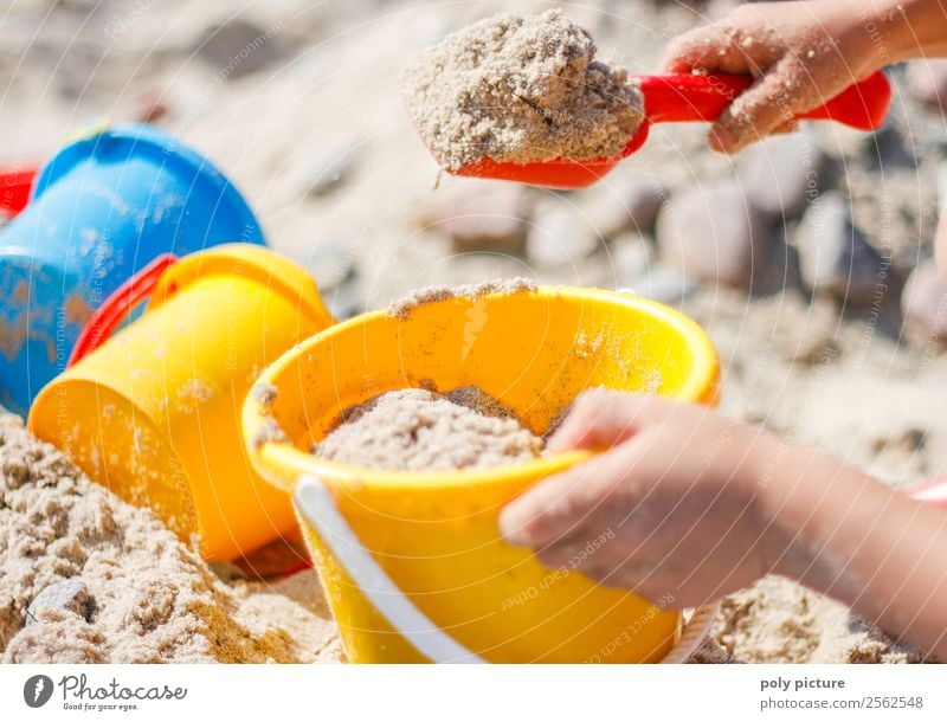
Q: How far from the red plastic shovel at x=688, y=107 is the yellow bucket rim at x=540, y=468? Roughly is fine.
A: Close to 22 centimeters.
Q: Give your best guess for how wide the gray stone at x=712, y=233 is. Roughly is fine.
A: Best guess: 6 centimeters.
Q: What's the camera's distance to the red plastic shovel? Roughly is fine.
A: Estimated at 64 centimeters.
Q: Could you check which is nearer to the camera, the gray stone at x=712, y=233 or the yellow bucket rim at x=540, y=468?
A: The closer one is the yellow bucket rim.
Q: Guess the length of the yellow bucket rim at x=540, y=468. Roughly is fine.
A: Probably 15 centimeters.
